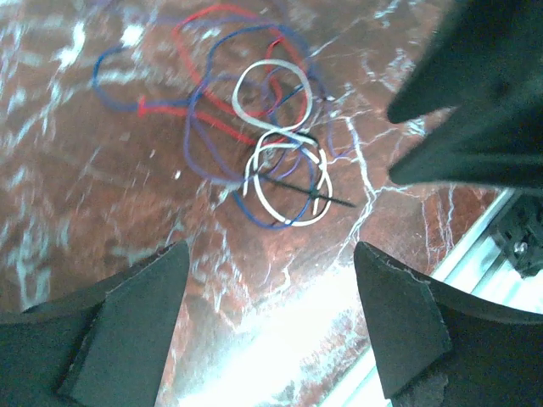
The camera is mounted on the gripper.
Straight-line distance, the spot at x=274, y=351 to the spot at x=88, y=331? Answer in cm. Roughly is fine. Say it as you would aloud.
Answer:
twenty centimetres
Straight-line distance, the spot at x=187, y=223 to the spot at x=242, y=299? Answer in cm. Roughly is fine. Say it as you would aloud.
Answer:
seven centimetres
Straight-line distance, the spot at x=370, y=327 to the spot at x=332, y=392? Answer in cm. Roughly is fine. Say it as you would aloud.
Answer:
seventeen centimetres
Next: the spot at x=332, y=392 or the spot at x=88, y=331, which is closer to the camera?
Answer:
the spot at x=88, y=331
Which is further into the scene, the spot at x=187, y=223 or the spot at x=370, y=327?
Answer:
the spot at x=187, y=223
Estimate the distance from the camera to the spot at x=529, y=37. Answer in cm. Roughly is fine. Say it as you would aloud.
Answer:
ten centimetres
